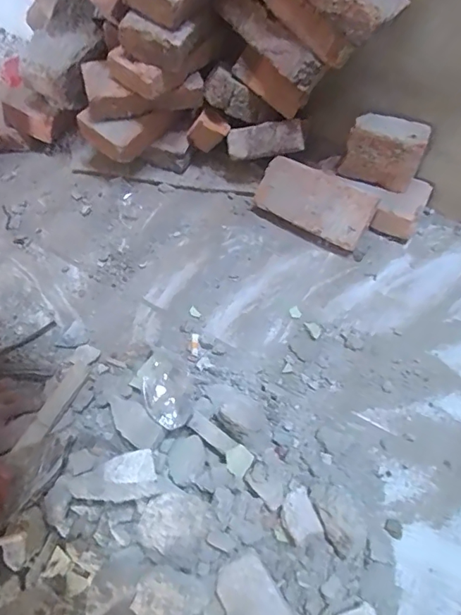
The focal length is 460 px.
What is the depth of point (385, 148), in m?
0.661
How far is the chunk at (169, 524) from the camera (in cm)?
42.6
